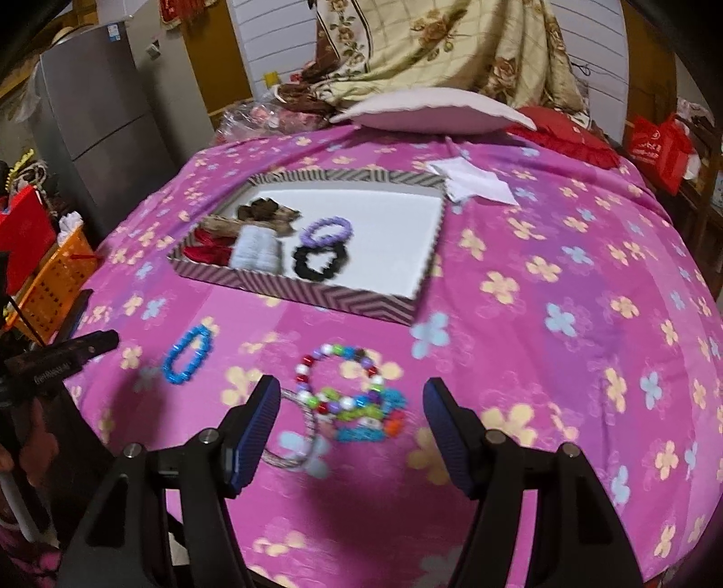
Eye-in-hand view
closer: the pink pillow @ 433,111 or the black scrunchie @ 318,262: The black scrunchie.
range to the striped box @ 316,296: 9.8 in.
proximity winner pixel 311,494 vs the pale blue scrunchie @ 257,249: Pixel 311,494.
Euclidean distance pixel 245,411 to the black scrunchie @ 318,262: 9.2 in.
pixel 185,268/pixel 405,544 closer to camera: Pixel 405,544.
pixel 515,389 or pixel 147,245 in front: Pixel 515,389.
